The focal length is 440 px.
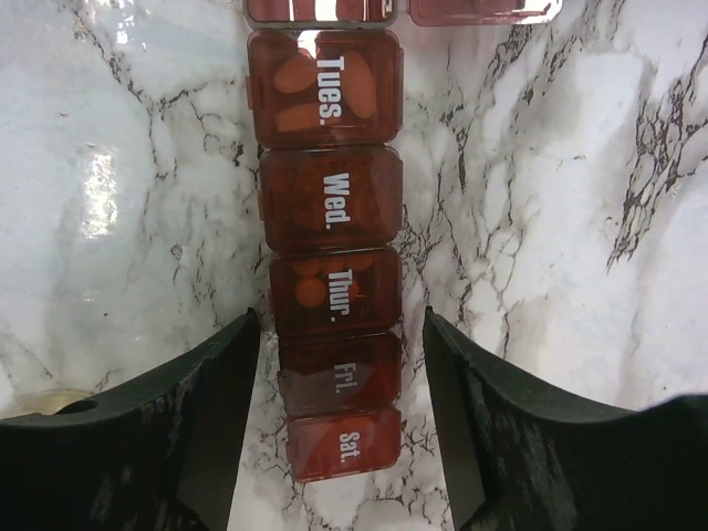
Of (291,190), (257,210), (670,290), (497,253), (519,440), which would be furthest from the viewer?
(670,290)

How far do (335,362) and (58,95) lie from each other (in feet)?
0.36

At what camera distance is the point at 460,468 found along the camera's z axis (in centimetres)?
9.4

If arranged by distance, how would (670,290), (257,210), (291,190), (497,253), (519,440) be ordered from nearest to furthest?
(519,440), (291,190), (257,210), (497,253), (670,290)

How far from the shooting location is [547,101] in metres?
0.15

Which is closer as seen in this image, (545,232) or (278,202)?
(278,202)

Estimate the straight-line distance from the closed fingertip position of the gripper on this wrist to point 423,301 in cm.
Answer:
3.5

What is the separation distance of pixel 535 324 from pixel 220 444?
130 mm

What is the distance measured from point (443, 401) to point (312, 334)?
0.04 metres

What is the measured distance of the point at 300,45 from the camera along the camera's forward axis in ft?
0.35

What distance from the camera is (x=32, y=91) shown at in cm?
11.8

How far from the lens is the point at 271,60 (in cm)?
10.8

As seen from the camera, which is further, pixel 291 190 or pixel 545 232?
pixel 545 232

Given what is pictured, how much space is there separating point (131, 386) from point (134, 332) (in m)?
0.07

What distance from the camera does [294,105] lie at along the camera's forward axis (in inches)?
4.38

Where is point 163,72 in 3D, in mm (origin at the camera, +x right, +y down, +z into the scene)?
(-55, -56, 122)

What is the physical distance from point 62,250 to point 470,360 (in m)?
0.12

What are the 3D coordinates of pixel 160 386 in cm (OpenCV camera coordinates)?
(-3.9, 2.4, 8.7)

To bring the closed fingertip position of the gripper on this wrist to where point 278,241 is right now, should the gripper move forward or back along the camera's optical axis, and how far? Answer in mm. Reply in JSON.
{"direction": "back", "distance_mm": 26}

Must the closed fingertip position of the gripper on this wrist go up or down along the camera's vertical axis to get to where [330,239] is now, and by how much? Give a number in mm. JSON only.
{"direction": "up", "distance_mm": 28}

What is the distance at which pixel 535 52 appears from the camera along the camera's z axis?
0.14 metres

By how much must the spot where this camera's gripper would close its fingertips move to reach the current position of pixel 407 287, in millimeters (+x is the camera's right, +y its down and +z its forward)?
(25, -13, 11)

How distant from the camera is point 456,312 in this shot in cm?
16.8

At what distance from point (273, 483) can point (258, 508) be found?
0.01 metres

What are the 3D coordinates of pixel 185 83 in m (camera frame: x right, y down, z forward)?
(-0.049, -0.053, 0.124)

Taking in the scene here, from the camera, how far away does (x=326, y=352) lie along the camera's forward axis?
137mm

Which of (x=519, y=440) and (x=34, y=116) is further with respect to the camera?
(x=34, y=116)
